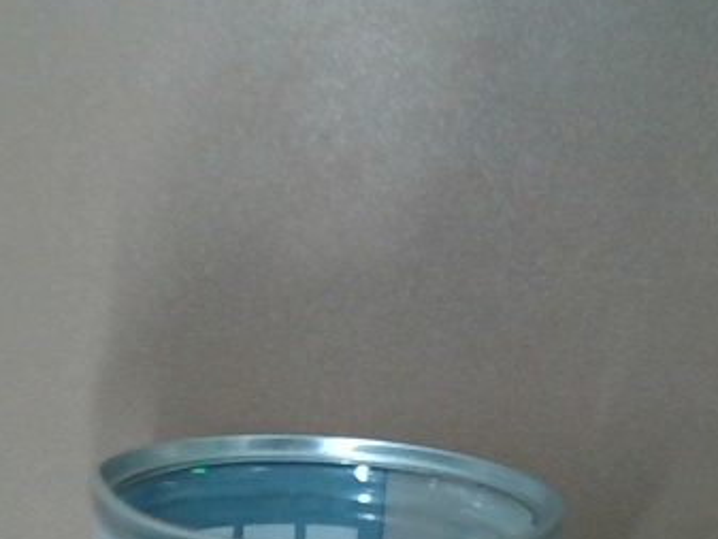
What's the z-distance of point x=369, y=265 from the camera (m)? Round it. Point x=369, y=265 is at a depth of 0.17 meters.
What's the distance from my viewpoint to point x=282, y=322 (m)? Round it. From the lens, point x=282, y=322 is about 0.17 meters away.
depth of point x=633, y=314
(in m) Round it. Along the camera's viewing axis, point x=633, y=314 is 0.16 meters out.
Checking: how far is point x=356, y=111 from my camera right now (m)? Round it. The depth at point x=356, y=111 is 0.17 meters.
